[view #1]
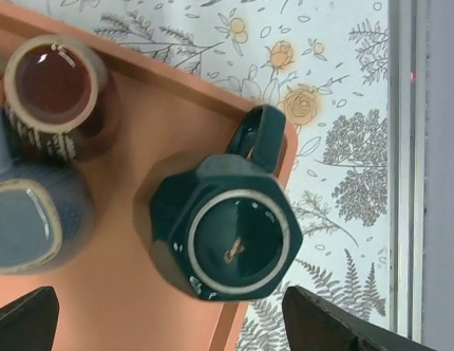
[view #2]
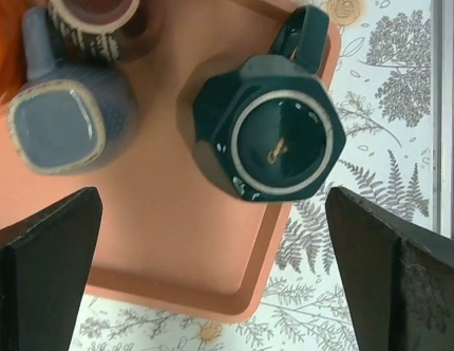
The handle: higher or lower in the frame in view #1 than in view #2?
lower
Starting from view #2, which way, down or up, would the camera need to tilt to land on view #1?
up
